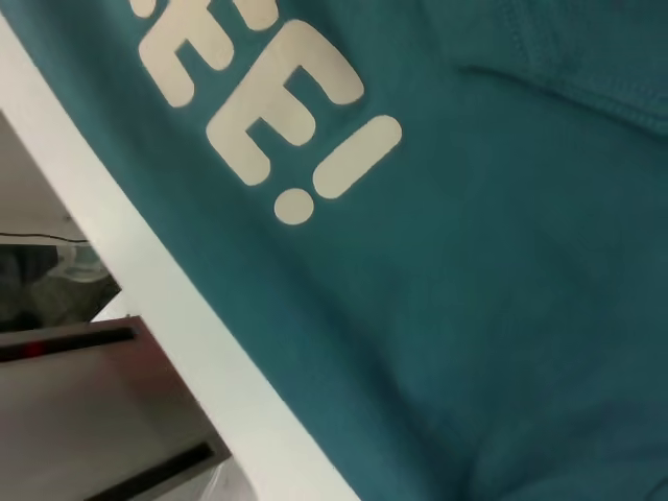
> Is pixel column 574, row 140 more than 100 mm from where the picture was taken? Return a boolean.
true
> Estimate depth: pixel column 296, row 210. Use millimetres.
243 mm
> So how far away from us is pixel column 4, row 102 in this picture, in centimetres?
29.1 cm
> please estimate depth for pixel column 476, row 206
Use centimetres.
21.3 cm
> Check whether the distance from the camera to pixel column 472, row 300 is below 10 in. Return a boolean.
true
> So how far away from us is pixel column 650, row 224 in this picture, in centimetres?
19.6 cm
